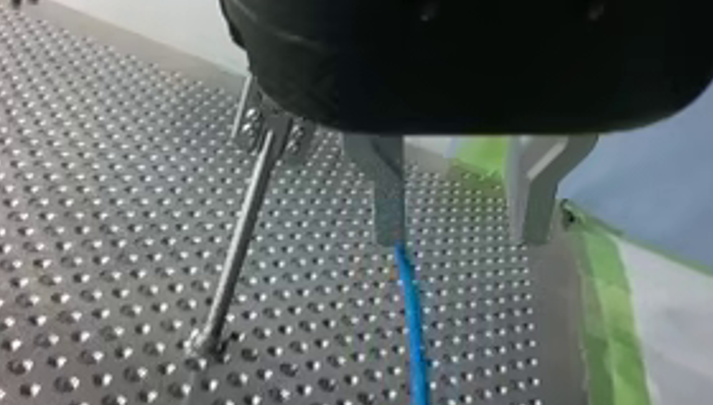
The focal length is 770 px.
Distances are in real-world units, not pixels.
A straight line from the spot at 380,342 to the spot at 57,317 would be 16.2 centimetres long.
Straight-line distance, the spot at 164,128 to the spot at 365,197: 15.5 centimetres.
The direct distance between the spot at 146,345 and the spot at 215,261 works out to 8.6 centimetres.
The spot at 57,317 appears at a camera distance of 35.6 centimetres.
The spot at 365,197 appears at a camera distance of 58.2 centimetres.
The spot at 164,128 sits 57.0 centimetres from the camera.
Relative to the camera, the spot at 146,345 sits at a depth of 35.8 centimetres.
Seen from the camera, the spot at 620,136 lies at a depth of 96.9 centimetres.
